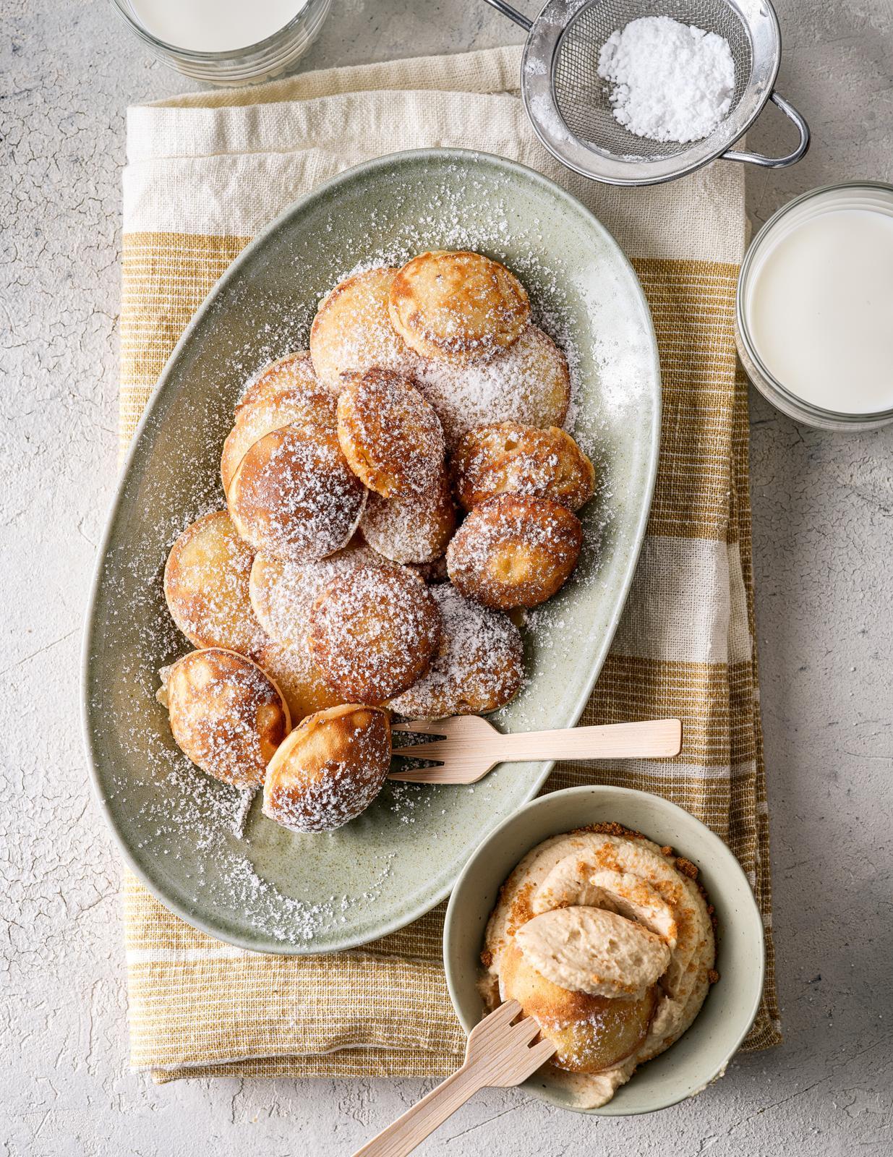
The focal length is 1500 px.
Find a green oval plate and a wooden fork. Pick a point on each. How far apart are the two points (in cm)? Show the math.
Green oval plate: at (187, 485), depth ≈ 52.5 cm
Wooden fork: at (494, 748), depth ≈ 51.2 cm
Gap in the image plane ≈ 14.0 cm
Depth gap = 52.5 - 51.2 = 1.3 cm
Total distance = √(gap in the image plane² + depth gap²) = √(14.0² + 1.3²) = 14.1 cm
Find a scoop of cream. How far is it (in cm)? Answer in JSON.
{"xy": [594, 951], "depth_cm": 45.6}
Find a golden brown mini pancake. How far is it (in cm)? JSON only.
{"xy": [501, 387], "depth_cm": 51.1}
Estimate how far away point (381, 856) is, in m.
0.52
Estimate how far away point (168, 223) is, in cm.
53.9
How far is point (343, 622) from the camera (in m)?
0.49
